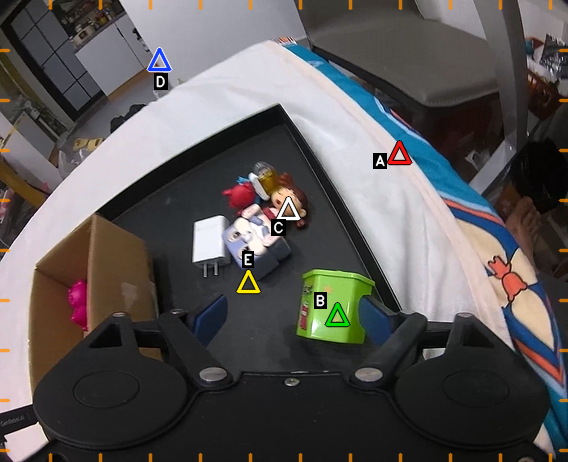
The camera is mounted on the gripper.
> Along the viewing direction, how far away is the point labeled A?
roughly 9.8 inches
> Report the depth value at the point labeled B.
roughly 6.6 inches
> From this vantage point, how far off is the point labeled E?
roughly 9.5 inches
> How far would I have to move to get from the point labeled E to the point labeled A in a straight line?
roughly 7.8 inches
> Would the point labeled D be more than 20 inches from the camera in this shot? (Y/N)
Y
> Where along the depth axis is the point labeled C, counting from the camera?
roughly 9.3 inches
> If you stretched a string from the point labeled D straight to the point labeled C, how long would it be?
roughly 54.9 inches
